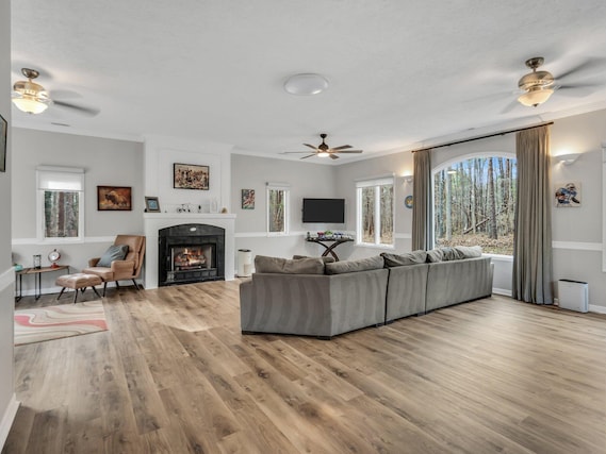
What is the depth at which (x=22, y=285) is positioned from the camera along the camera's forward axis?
531cm

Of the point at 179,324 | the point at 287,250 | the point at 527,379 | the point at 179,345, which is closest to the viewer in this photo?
the point at 527,379

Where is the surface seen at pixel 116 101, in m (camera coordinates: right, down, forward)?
(-2.48, -1.67, 4.31)

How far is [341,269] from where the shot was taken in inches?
139

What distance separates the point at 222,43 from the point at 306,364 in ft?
9.59

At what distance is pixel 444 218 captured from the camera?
6689 mm

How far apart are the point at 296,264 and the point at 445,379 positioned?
5.69 feet

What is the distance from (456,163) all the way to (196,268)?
17.9ft

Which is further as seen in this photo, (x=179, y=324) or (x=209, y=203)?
(x=209, y=203)

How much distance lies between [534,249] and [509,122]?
80.1 inches

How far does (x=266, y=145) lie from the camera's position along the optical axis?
6.94 m

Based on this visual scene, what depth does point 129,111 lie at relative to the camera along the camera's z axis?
4.71 metres

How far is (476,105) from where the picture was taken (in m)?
4.54

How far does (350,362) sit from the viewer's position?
2928 mm

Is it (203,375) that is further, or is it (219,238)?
(219,238)

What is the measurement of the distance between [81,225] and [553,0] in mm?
6853

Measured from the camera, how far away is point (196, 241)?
641cm

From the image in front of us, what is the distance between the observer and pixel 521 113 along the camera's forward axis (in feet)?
15.9

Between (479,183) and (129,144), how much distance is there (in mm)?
6646

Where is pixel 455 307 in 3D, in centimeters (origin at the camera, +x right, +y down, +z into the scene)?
(219, 117, 475)

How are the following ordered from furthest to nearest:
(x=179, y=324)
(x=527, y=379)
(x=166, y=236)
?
1. (x=166, y=236)
2. (x=179, y=324)
3. (x=527, y=379)

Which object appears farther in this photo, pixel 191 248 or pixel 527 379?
pixel 191 248

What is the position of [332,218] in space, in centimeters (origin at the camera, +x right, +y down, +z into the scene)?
(77, -22, 847)
